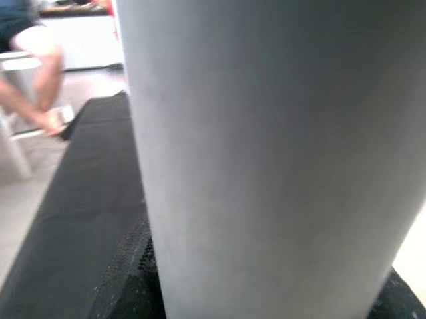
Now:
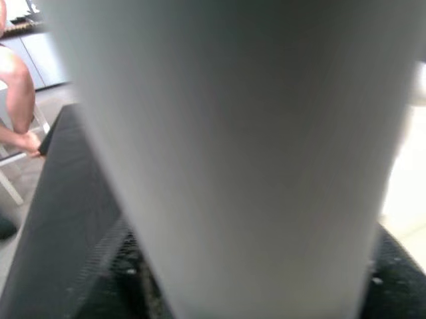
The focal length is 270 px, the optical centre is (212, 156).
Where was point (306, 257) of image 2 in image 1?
out of view
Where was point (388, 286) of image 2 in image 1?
on the gripper
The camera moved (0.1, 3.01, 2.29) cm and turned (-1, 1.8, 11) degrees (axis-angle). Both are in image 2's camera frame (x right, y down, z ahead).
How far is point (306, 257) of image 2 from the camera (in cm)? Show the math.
Match in image 1: out of view, so can't triangulate
Estimated depth ≈ 5.8 cm
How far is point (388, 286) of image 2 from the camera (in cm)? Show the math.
Match in image 1: it moves with the camera, so can't triangulate
Estimated depth ≈ 6.1 cm
